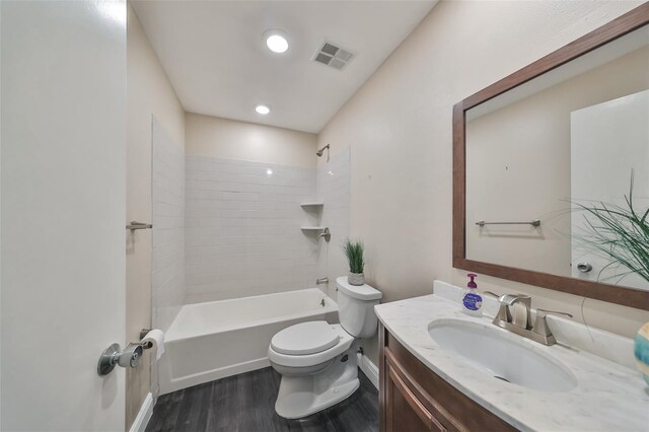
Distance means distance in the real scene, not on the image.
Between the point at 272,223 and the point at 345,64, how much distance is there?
6.14ft

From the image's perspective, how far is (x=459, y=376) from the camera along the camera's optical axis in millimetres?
590

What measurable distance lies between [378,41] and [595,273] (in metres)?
1.65

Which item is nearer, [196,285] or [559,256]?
[559,256]

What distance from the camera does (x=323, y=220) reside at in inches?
109

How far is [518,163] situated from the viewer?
0.92 metres

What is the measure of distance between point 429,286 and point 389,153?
3.12ft

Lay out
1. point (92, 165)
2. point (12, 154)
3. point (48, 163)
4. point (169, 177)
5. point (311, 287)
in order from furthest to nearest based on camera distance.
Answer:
1. point (311, 287)
2. point (169, 177)
3. point (92, 165)
4. point (48, 163)
5. point (12, 154)

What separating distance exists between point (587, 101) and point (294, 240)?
8.50 feet

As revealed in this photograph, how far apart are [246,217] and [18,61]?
240cm

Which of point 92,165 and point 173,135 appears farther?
point 173,135

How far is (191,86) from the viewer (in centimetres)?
195

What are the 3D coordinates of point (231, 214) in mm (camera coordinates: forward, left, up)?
(2605, 1110, 18)

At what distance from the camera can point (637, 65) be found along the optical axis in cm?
65

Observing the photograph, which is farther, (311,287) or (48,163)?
(311,287)

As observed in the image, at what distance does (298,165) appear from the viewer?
292cm

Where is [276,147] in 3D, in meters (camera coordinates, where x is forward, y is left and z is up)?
(2.79, 0.62, 0.88)

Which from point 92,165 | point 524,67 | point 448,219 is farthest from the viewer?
point 448,219

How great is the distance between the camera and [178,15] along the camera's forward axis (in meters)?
1.29

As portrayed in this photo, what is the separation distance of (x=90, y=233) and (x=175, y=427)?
1.62 metres

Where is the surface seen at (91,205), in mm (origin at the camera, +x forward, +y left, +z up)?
(488, 521, 24)

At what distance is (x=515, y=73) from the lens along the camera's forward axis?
0.91 m

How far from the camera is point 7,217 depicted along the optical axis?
0.31 metres
